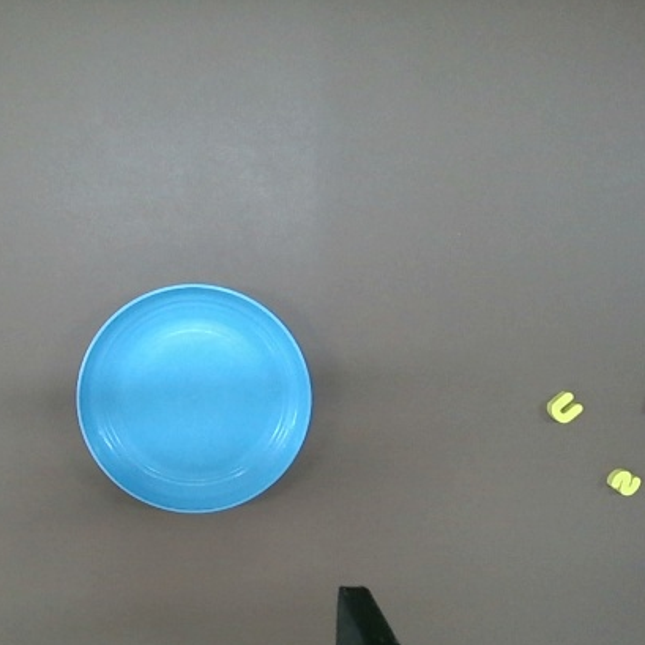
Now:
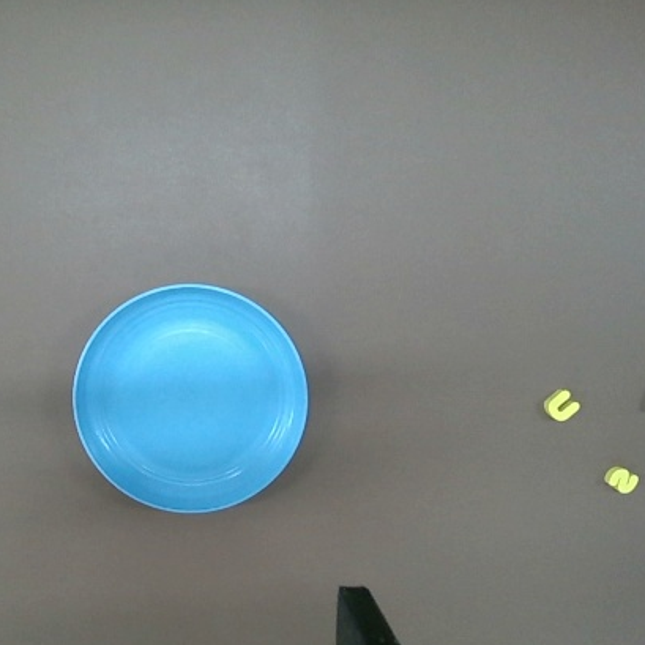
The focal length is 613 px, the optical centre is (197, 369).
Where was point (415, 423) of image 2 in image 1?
[418, 424]
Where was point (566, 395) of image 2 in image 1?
[570, 397]
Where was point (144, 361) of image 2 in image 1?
[148, 361]
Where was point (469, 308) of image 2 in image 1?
[472, 310]
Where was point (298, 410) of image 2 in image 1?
[302, 411]
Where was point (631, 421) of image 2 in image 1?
[634, 424]
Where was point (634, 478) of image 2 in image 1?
[637, 480]
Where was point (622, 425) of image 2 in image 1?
[624, 427]
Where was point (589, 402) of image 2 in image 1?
[592, 405]
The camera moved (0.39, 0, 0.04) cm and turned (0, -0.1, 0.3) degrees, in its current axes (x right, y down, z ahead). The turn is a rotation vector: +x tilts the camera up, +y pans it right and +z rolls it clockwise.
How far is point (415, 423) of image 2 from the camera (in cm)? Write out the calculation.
Match in image 1: (418, 424)
Lens distortion: small
Corrected for the turn = (418, 424) rotated by (0, 0.1, -0.3) degrees = (419, 423)
Parallax in x = 419 - 415 = 4 px, too small to triangulate
Depth ≈ 54.5 cm
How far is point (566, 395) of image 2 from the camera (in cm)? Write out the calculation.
Match in image 1: (570, 397)
Lens distortion: small
Corrected for the turn = (570, 397) rotated by (0, 0.1, -0.3) degrees = (572, 395)
Parallax in x = 572 - 566 = 6 px, too small to triangulate
Depth ≈ 53.5 cm
